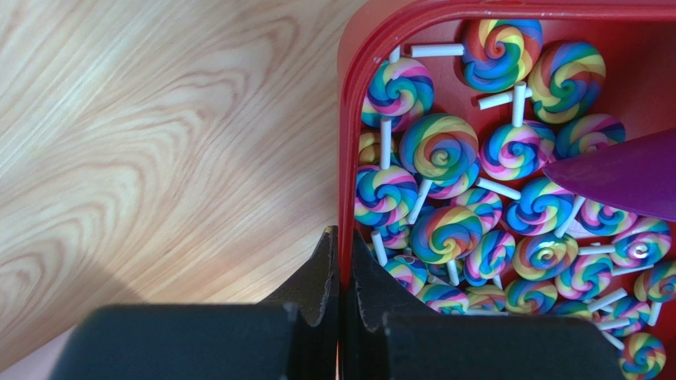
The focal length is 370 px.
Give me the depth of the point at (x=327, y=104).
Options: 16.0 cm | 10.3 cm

16.0 cm

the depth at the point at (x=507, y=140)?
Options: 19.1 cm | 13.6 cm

13.6 cm

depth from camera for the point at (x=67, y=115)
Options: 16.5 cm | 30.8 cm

16.5 cm

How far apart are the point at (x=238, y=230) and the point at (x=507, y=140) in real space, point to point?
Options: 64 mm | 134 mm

134 mm

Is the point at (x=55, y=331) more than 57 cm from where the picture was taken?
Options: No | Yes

No

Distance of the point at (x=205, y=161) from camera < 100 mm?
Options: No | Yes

No

